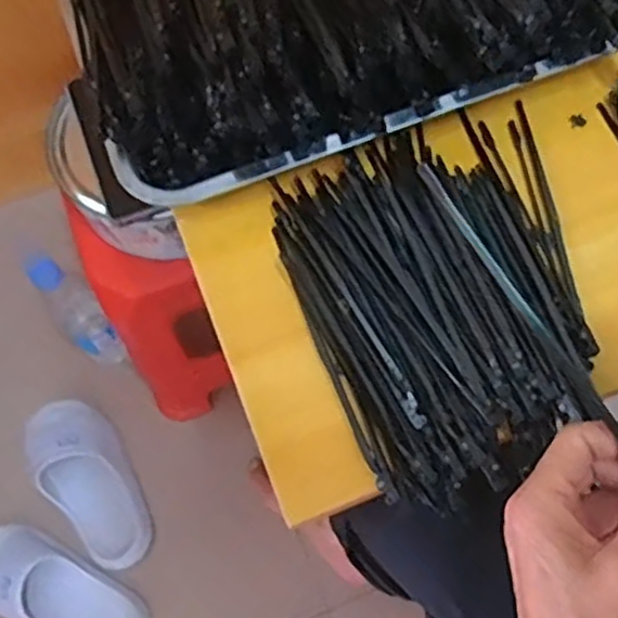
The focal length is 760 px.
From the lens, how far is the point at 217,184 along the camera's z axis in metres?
0.48

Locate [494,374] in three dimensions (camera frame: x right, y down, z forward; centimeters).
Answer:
(10.2, 3.6, 40.1)

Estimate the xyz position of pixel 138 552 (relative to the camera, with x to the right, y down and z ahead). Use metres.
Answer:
(-0.203, 0.297, 0.926)

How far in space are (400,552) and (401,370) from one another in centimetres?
11.8

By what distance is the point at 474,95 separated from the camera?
0.48m

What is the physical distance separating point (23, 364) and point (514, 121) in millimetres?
996

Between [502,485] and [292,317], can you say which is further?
[292,317]

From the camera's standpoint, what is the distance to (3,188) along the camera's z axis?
1166mm

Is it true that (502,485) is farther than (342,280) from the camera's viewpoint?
No

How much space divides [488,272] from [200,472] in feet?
1.99

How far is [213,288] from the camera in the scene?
0.47 m

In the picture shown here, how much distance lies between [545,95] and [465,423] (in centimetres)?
24.2

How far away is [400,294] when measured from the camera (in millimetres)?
432

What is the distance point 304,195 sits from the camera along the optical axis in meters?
0.48

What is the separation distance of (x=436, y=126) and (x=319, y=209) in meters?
0.10

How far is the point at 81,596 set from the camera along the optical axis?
0.89 metres

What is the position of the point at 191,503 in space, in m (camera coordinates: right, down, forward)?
(-0.141, 0.242, 0.939)

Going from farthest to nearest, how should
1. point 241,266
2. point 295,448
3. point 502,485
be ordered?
point 241,266 → point 295,448 → point 502,485

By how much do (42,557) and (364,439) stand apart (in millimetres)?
634

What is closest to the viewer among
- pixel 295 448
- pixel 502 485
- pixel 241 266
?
pixel 502 485

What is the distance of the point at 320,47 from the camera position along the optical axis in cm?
45.9

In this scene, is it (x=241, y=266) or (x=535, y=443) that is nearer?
(x=535, y=443)

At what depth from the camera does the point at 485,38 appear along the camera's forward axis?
438mm
